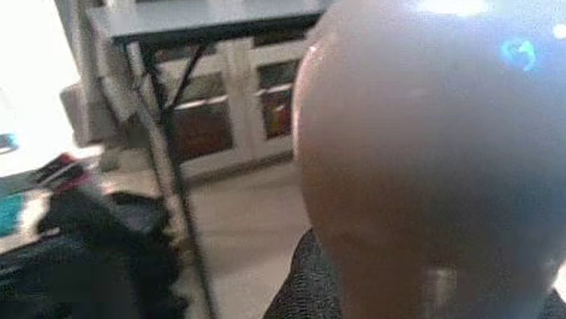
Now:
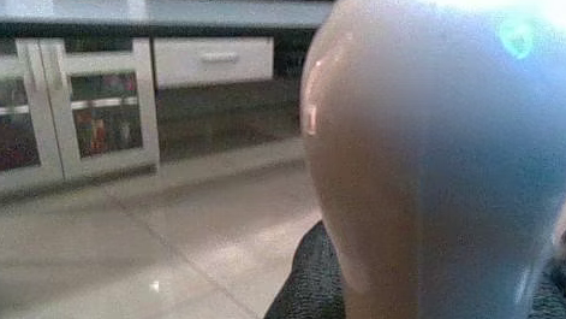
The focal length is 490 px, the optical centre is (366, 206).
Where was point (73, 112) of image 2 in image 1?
[259, 99]
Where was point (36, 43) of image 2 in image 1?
[231, 42]
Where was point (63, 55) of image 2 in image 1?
[252, 49]
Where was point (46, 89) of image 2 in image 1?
[239, 81]
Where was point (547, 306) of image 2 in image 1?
on the gripper
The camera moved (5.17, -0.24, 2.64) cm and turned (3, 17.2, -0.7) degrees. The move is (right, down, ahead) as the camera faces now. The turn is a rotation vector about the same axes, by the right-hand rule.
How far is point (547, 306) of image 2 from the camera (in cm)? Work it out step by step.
Match in image 1: it moves with the camera, so can't triangulate
Depth by eye ≈ 6.4 cm
